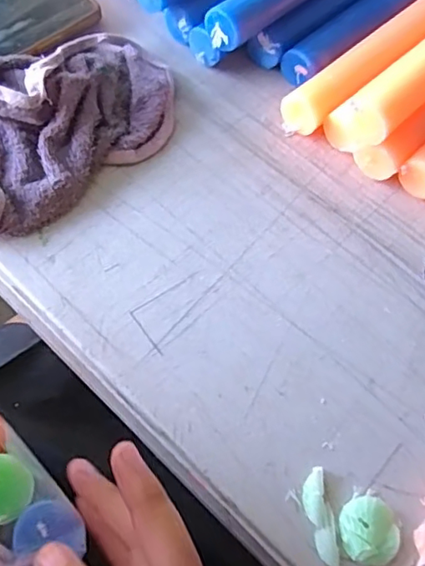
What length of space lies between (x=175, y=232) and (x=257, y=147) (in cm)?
8.9

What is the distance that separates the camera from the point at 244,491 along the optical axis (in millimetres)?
288

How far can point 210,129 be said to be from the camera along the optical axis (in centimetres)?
38.4

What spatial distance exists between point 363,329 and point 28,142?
0.757ft

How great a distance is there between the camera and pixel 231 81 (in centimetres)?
41.0

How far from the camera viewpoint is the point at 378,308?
1.103 ft

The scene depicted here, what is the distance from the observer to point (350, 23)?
0.413 m

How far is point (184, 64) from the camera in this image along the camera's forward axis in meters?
0.405

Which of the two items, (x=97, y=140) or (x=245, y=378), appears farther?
(x=97, y=140)

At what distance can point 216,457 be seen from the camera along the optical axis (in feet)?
0.961

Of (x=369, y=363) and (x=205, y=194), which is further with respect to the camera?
(x=205, y=194)

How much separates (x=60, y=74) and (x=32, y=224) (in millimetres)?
96

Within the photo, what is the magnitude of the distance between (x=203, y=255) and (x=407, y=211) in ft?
0.460

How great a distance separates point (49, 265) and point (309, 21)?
10.34 inches

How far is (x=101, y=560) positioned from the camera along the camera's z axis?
257 mm

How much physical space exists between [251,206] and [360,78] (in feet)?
0.395

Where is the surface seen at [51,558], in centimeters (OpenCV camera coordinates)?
(-5.3, 9.0, 18.5)

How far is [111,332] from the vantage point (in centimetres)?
31.5

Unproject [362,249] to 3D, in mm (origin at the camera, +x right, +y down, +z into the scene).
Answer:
(93, -21, 354)

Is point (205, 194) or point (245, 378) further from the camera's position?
point (205, 194)

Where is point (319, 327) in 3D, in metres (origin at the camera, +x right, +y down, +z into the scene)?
(0.061, 0.025, 0.326)
